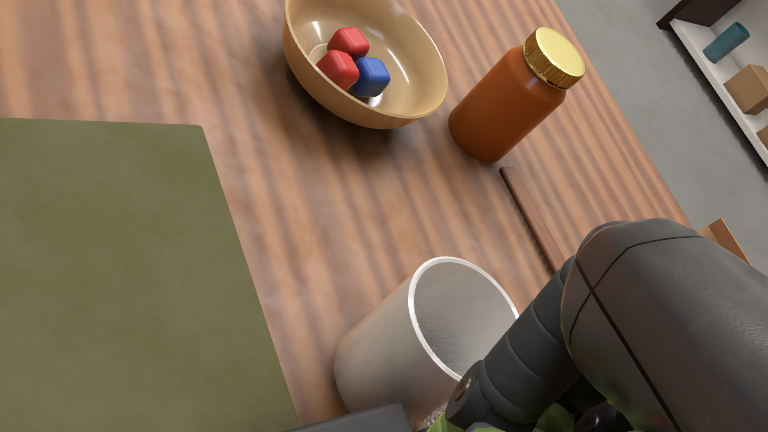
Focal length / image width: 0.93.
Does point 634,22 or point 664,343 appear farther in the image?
point 634,22

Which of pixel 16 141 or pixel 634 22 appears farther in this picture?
pixel 634 22

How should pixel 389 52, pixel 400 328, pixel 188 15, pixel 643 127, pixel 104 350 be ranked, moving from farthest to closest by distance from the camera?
1. pixel 643 127
2. pixel 389 52
3. pixel 188 15
4. pixel 400 328
5. pixel 104 350

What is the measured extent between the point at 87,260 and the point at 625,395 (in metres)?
0.370

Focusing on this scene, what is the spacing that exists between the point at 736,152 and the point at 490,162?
2.984 meters

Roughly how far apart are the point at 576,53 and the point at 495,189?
148 millimetres

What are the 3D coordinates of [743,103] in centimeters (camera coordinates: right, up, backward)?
(167.9, 52.5, -336.5)

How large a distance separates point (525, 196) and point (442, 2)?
0.920 ft

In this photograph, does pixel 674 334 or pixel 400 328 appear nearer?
pixel 674 334

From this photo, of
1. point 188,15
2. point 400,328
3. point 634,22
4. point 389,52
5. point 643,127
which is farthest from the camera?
point 634,22

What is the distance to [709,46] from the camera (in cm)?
350.5

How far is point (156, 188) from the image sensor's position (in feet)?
1.528

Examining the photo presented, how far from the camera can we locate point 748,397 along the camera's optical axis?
8.4cm

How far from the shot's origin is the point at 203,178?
0.490 meters

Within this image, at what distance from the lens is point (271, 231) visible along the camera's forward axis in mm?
530

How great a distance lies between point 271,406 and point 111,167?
0.181 meters

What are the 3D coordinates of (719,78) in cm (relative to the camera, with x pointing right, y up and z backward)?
(160.8, 65.9, -345.5)

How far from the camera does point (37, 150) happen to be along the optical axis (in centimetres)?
43.5

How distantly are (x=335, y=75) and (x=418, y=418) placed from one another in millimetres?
301

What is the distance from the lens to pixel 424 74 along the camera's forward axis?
27.07 inches

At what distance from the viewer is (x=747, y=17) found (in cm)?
364.4

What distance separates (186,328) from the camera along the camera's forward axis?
424 millimetres

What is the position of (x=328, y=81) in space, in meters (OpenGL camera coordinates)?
(-0.044, 0.107, -0.574)
